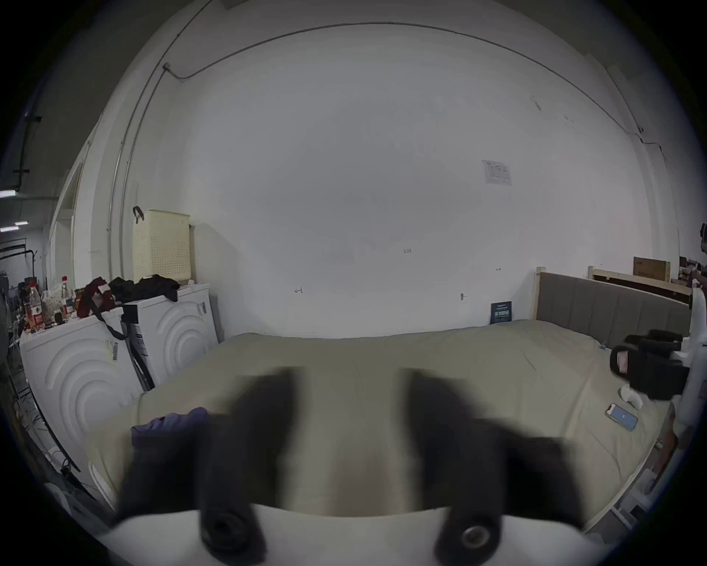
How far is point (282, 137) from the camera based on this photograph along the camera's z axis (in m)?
1.08

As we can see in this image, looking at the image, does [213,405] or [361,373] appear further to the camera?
[361,373]

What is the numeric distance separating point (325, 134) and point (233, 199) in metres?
0.72

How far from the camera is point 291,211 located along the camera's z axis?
1.14 metres

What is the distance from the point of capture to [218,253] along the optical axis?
1201 mm

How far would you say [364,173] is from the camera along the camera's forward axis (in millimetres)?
1092

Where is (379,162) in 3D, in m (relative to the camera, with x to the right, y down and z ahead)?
(0.149, -0.706, 1.077)

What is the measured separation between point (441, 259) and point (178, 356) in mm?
1534

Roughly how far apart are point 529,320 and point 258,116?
90.85 inches

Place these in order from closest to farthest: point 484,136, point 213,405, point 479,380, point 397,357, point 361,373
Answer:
point 213,405 → point 479,380 → point 361,373 → point 397,357 → point 484,136

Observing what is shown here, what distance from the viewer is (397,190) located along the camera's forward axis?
1094 millimetres

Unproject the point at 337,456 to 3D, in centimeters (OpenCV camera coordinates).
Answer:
(-3.7, 39.7, 37.2)

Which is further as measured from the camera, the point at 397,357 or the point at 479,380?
the point at 397,357

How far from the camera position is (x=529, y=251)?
1078 mm

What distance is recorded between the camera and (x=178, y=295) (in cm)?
84.2

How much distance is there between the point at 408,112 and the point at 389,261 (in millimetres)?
993

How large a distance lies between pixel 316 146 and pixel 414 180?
2.047 ft

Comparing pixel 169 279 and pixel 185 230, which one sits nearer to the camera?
pixel 169 279

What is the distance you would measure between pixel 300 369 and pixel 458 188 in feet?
4.19

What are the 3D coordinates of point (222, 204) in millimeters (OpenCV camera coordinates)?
(-883, -532, 1160)

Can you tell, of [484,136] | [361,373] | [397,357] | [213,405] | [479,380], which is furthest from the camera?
[484,136]

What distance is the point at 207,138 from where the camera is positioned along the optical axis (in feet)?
3.59

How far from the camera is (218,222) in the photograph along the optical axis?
1.18 metres
